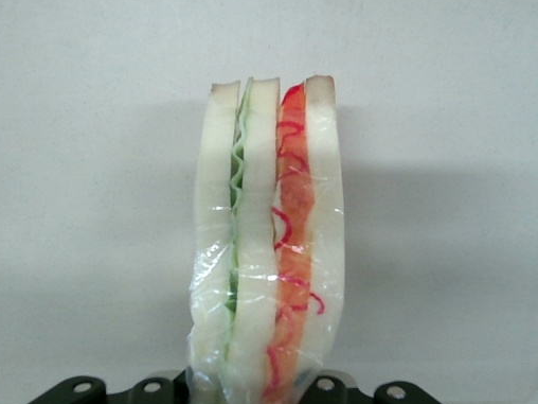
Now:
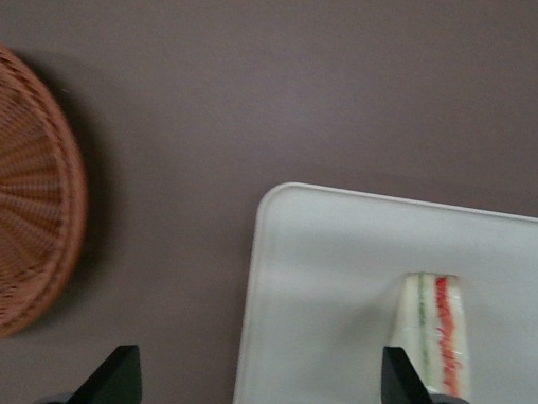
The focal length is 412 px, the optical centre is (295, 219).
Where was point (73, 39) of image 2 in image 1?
out of view
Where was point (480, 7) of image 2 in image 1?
out of view
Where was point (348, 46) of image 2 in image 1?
out of view
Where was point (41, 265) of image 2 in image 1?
out of view
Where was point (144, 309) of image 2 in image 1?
out of view
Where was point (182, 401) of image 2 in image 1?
out of view
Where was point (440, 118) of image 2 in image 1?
out of view
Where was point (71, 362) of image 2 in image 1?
out of view
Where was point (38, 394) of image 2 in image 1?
out of view
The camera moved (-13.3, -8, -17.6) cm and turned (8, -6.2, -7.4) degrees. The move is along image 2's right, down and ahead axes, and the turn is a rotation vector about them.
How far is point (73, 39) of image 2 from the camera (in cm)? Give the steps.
In image 1: out of view, so can't triangulate
Depth ~ 38.2 cm
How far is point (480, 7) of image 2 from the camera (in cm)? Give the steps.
In image 1: out of view, so can't triangulate
Depth ~ 35.5 cm
